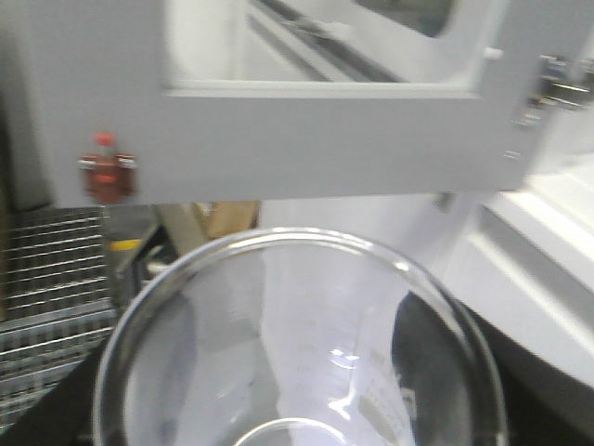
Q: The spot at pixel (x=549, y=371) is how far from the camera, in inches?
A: 3.1
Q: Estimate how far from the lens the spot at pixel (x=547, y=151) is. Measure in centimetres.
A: 44.0
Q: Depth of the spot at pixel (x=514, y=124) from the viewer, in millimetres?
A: 404
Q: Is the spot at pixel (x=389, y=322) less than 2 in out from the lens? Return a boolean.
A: false
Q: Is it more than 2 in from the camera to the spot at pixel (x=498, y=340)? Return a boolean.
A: true
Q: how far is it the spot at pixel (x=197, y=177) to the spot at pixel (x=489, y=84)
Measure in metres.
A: 0.248
